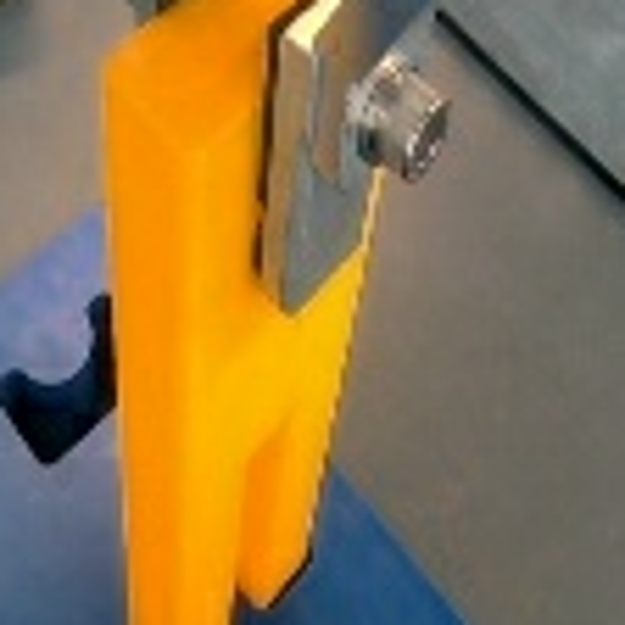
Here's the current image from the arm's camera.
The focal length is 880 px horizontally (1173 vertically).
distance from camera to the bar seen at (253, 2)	13 cm.
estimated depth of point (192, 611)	20 cm.
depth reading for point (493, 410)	37 cm.
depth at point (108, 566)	26 cm.
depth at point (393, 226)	41 cm.
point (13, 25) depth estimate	43 cm.
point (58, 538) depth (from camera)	26 cm.
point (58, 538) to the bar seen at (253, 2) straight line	17 cm.
